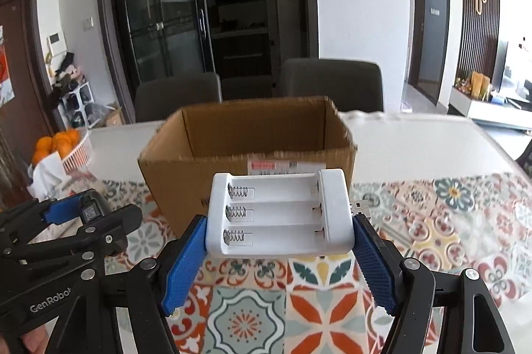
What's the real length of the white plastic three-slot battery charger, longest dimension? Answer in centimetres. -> Best guess, 7.4 cm.
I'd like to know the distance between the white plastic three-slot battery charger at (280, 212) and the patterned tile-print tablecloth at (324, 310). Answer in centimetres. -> I'd say 19.0 cm.
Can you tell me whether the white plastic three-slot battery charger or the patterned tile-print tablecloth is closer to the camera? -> The white plastic three-slot battery charger is closer to the camera.
